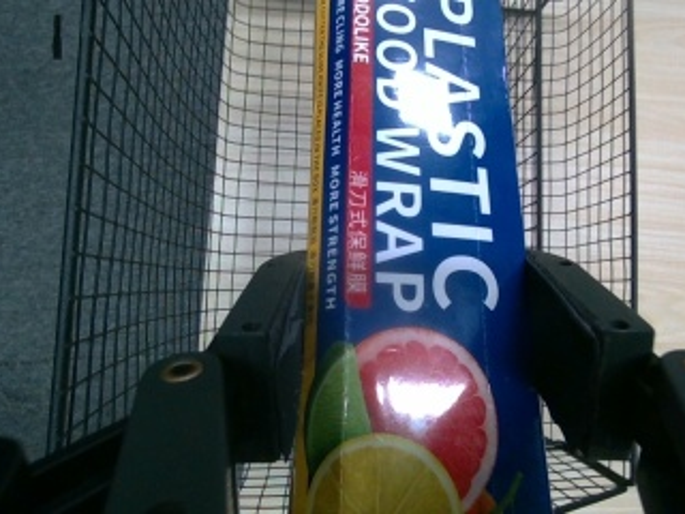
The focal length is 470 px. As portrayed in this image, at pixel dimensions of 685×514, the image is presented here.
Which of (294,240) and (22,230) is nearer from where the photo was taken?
(294,240)

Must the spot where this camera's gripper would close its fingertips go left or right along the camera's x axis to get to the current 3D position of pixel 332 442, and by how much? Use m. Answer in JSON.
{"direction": "left", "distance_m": 0.018}

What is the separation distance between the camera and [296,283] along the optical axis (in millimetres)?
92

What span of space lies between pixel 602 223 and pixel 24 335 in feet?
3.828

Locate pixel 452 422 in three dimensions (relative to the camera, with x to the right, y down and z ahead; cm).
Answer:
(2.0, 3.0, 8.2)

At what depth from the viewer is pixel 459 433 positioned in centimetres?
8.2

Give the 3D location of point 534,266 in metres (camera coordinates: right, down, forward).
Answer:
(0.039, 0.002, 0.093)

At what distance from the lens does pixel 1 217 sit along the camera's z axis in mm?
1079

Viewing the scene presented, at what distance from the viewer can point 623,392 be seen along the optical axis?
7.2 cm

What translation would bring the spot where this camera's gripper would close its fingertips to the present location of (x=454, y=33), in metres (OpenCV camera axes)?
(0.012, -0.064, 0.002)

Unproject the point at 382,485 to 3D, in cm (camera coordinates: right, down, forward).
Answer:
(0.7, 3.8, 7.7)

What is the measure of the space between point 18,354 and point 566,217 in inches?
45.62

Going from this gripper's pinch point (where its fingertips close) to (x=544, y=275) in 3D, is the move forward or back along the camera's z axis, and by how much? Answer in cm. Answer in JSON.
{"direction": "back", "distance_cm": 2.3}

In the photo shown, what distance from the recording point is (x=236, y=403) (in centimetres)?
7.6

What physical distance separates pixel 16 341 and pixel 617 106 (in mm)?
1215

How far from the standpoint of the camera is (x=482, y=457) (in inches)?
3.21

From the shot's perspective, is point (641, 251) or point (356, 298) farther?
point (641, 251)

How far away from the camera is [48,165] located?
108.9 centimetres

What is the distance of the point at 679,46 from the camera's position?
392 millimetres

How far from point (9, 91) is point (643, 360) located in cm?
135.9

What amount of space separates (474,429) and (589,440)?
1.9 centimetres

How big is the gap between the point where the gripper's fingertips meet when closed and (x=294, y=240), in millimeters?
266

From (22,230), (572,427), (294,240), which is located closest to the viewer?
(572,427)

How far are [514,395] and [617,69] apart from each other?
413 millimetres

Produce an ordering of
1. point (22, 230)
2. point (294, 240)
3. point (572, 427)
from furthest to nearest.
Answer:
point (22, 230)
point (294, 240)
point (572, 427)

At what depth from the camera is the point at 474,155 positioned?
10.3cm

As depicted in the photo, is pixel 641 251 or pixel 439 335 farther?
pixel 641 251
